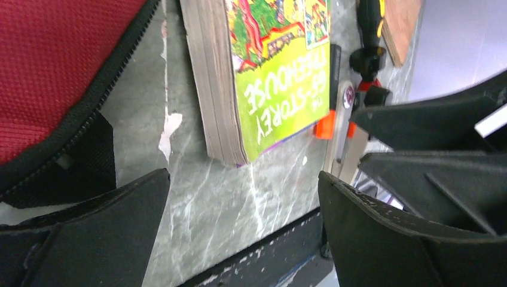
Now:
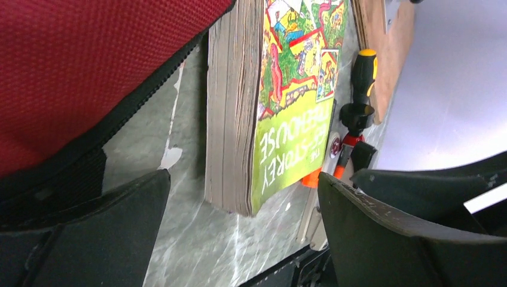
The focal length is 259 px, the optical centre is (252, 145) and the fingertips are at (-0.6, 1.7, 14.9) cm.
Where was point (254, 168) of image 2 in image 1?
[242, 119]
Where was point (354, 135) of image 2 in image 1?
[368, 80]
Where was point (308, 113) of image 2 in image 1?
[299, 62]
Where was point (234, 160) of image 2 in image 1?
[224, 114]
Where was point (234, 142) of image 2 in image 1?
[221, 97]
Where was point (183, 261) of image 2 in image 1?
[204, 215]
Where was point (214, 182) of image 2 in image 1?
[212, 138]
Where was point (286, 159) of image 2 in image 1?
[282, 109]
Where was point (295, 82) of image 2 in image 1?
[276, 31]
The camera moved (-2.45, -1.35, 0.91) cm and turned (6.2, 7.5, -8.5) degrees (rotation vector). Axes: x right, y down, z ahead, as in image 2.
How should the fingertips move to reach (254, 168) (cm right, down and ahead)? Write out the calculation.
In image 1: (242, 119)
Lens distortion: small
Corrected for the turn = (242, 119) rotated by (-6.2, -7.5, 8.5) degrees = (210, 143)
Parallax in x = 210 − 254 = -44 px
Pixels from centre = 210 − 252 = -42 px
Depth = (focal length × move right − pixels from centre × move ahead) / parallax = (259 × (-2.45) − (-42) × 0.91) / (-44) = (-634.55 − (-38.22)) / (-44) = -596.33 / (-44) = 13.6 cm
Right of the camera = (x − centre x) × depth / focal length = (254 − 252) × 13.6 / 259 = 0.1 cm
Down from the camera = (y − centre y) × depth / focal length = (168 − 145) × 13.6 / 259 = 1.2 cm
Offset = (right, down, depth) − fingertips = (0.1, 1.2, 13.6) − (-0.6, 1.7, 14.9) = (0.7, -0.5, -1.3) cm
Is that point where the fingertips would close? maybe
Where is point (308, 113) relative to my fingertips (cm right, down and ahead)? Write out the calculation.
In image 1: (299, 62)
Lens distortion: small
Corrected for the turn = (299, 62) rotated by (-6.2, -7.5, 8.5) degrees = (273, 98)
Parallax in x = 273 − 308 = -35 px
Pixels from centre = 273 − 252 = 21 px
Depth = (focal length × move right − pixels from centre × move ahead) / parallax = (259 × (-2.45) − 21 × 0.91) / (-35) = (-634.55 − 19.11) / (-35) = -653.66 / (-35) = 18.7 cm
Right of the camera = (x − centre x) × depth / focal length = (308 − 252) × 18.7 / 259 = 4.0 cm
Down from the camera = (y − centre y) × depth / focal length = (113 − 145) × 18.7 / 259 = -2.3 cm
Offset = (right, down, depth) − fingertips = (4.0, -2.3, 18.7) − (-0.6, 1.7, 14.9) = (4.6, -4.0, 3.8) cm
Is that point where the fingertips would close? no
